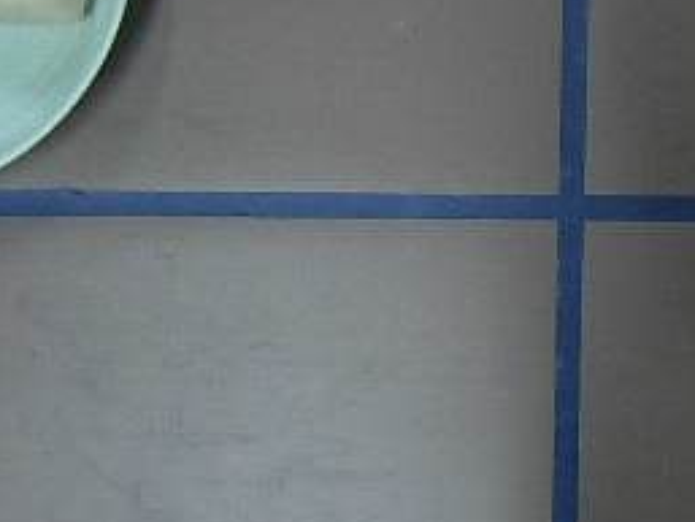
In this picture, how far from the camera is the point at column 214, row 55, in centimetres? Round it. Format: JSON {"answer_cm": 49}
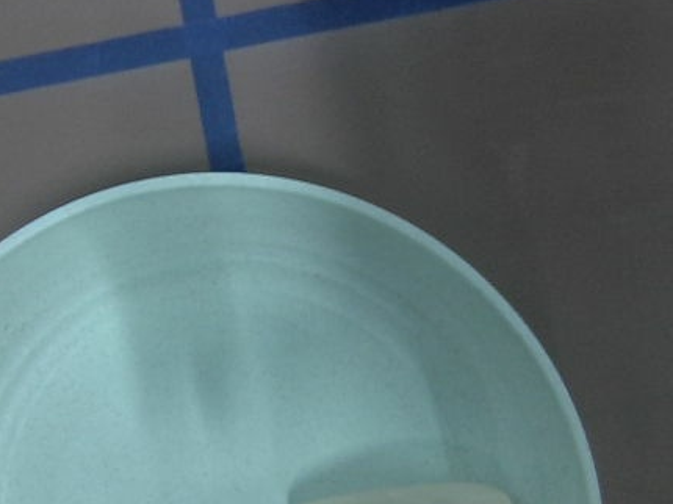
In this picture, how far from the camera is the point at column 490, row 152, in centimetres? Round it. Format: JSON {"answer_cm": 21}
